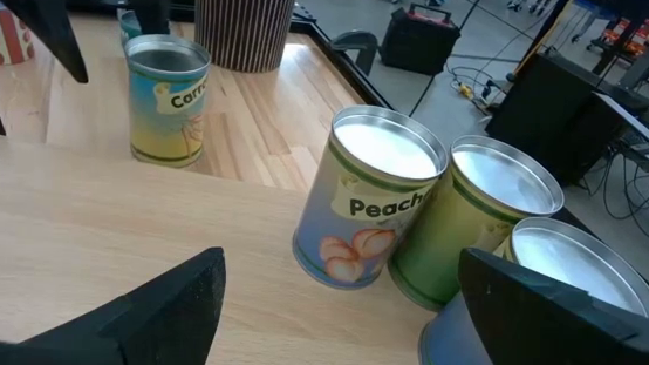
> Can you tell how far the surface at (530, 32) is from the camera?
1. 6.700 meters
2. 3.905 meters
2
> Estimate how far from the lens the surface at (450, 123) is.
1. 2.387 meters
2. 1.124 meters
1
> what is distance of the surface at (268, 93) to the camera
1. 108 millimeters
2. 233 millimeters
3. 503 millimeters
3
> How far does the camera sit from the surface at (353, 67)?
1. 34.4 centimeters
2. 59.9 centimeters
2
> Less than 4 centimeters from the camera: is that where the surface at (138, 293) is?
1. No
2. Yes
1
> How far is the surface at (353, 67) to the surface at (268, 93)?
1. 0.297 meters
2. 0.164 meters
2
